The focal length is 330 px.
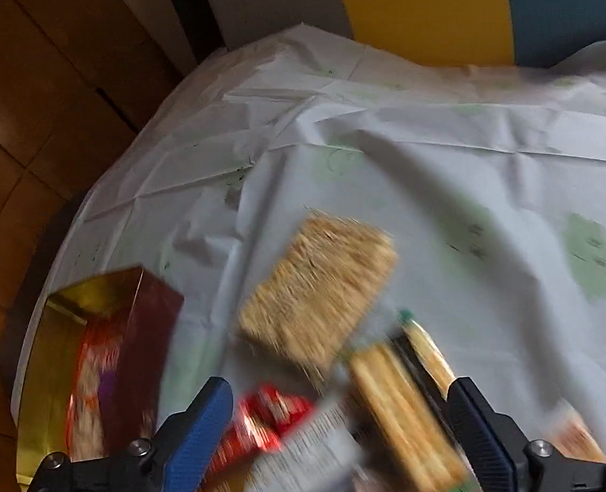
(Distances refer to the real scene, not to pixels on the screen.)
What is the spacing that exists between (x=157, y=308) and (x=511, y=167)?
29.8 centimetres

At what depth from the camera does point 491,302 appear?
6.51 inches

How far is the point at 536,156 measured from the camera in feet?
0.668

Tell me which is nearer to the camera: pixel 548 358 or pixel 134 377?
pixel 548 358

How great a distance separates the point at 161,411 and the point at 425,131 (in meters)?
0.317

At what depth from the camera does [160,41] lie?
43.31 inches

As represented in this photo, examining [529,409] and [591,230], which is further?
[591,230]

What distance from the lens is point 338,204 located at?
0.251m

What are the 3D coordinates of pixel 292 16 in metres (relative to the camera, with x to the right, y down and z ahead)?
(-0.045, -0.585, 0.682)

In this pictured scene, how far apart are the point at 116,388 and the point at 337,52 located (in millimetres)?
682

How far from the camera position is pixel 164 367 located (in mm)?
238

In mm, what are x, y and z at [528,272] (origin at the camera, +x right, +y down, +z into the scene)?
(133, 12, 160)

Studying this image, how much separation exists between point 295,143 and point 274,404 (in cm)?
21.7

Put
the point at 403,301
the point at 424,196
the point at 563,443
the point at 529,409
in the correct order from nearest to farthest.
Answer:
1. the point at 563,443
2. the point at 529,409
3. the point at 403,301
4. the point at 424,196

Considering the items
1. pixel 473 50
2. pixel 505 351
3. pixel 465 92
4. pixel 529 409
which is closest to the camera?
pixel 529 409

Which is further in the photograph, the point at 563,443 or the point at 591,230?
the point at 591,230

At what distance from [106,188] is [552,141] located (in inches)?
27.32

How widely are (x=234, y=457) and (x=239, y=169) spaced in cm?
26.8

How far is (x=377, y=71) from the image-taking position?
0.588m

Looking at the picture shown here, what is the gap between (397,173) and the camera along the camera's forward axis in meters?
0.243

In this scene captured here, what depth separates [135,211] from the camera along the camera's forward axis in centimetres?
41.8

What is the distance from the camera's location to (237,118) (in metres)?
0.435

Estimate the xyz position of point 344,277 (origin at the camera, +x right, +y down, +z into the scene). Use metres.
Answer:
(0.024, 0.019, 0.193)
